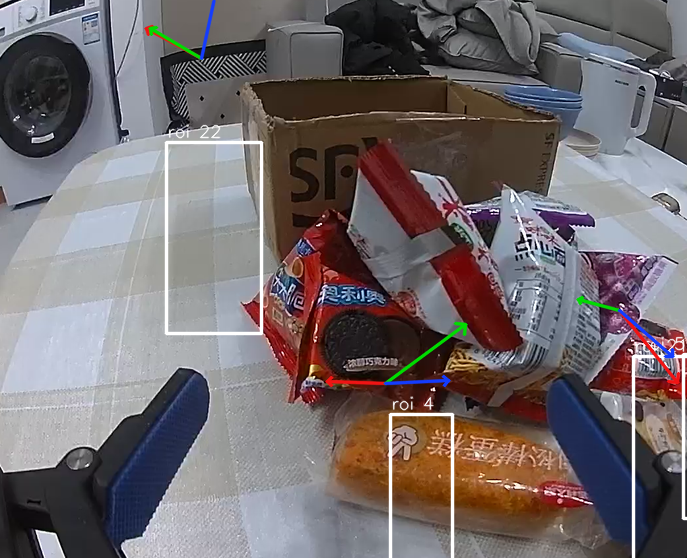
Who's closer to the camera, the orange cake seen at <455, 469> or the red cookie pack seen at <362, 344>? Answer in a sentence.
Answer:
Measured from the camera, the closer of the orange cake seen at <455, 469> and the red cookie pack seen at <362, 344> is the orange cake.
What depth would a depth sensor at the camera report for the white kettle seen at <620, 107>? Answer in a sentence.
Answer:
The distance between the camera and the white kettle seen at <620, 107> comes out to 36 inches.
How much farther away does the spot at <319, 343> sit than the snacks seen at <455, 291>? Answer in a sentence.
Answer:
The depth gap between the snacks seen at <455, 291> and the farther spot at <319, 343> is 1 inch.
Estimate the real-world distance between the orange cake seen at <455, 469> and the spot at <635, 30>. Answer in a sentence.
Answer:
Measured point to point, the orange cake seen at <455, 469> and the spot at <635, 30> are 168 inches apart.
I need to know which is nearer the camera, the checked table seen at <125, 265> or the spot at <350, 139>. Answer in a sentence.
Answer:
Between the checked table seen at <125, 265> and the spot at <350, 139>, the lens is nearest to the spot at <350, 139>.
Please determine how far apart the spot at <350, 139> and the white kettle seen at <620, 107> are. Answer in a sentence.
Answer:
Measured in 3D, the distance from the spot at <350, 139> to the white kettle seen at <620, 107> is 44 inches.
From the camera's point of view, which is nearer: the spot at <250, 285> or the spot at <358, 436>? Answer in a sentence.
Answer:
When the spot at <250, 285> and the spot at <358, 436> are compared by distance to the camera, the closer is the spot at <358, 436>.
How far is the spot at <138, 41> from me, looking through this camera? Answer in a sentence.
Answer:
From the lens, the spot at <138, 41> is about 48 inches away.
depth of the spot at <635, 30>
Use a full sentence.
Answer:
The distance between the camera and the spot at <635, 30> comes out to 99 inches.
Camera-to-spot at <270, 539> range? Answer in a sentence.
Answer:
The range from the camera to the spot at <270, 539> is 6 inches.
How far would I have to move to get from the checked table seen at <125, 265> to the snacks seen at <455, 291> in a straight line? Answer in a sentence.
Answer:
The distance separating the checked table seen at <125, 265> and the snacks seen at <455, 291> is roughly 11 inches.
